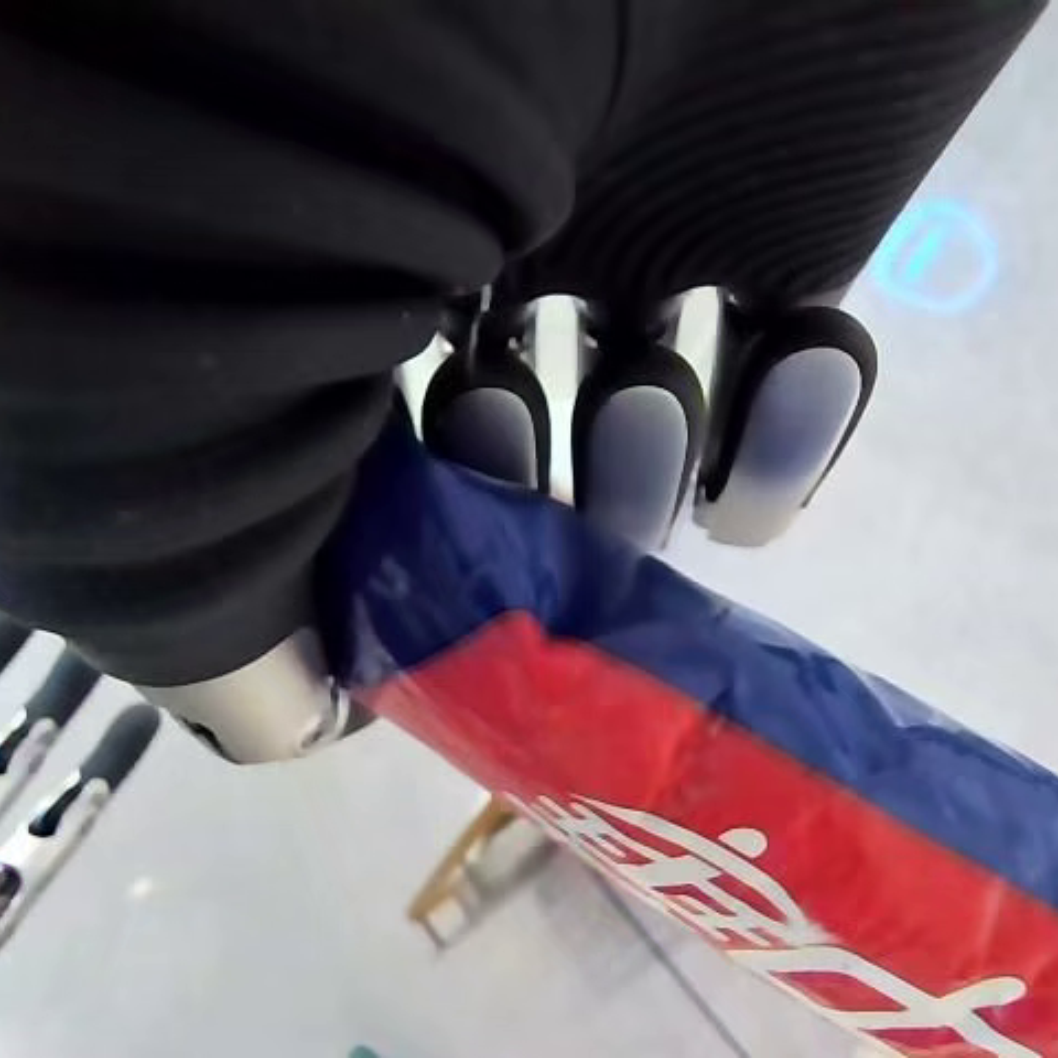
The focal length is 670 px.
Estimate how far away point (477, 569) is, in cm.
7.7
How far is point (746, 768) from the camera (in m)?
0.073
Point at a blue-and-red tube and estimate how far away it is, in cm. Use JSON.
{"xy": [796, 838], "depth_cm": 7.3}
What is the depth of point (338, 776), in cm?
74.8
